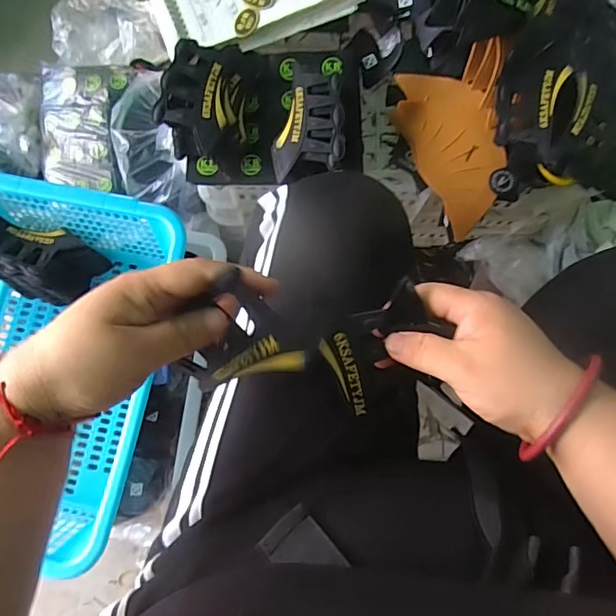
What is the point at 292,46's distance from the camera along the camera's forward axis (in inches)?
23.27

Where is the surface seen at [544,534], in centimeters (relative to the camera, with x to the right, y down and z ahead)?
(12.9, 12.4, 26.7)

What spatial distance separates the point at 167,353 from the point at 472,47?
46.5cm

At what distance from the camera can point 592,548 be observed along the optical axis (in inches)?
10.23

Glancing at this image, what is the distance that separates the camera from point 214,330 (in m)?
0.270

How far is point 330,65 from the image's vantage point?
54.2cm

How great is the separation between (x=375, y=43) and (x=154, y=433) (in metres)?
0.565

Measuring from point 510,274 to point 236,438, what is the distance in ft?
1.774

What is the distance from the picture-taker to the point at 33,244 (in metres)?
0.574

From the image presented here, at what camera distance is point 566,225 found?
701 mm

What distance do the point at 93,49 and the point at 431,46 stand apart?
1.675 feet

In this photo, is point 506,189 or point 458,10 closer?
point 458,10

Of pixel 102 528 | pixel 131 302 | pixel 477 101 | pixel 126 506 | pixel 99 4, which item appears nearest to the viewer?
pixel 131 302

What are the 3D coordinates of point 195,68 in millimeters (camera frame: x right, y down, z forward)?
(-115, -244, 498)

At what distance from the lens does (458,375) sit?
27.6cm

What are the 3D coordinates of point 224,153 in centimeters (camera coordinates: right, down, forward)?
(-8.6, -16.0, 50.6)

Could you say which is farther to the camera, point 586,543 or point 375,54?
point 375,54

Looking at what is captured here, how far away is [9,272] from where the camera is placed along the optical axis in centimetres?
55.6

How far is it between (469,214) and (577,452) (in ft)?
1.151

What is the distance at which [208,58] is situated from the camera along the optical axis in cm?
50.1

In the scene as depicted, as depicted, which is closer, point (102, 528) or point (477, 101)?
point (102, 528)

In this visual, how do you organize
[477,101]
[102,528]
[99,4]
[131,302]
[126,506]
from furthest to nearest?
[99,4] > [126,506] > [477,101] > [102,528] > [131,302]

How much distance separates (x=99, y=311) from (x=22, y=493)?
0.346ft
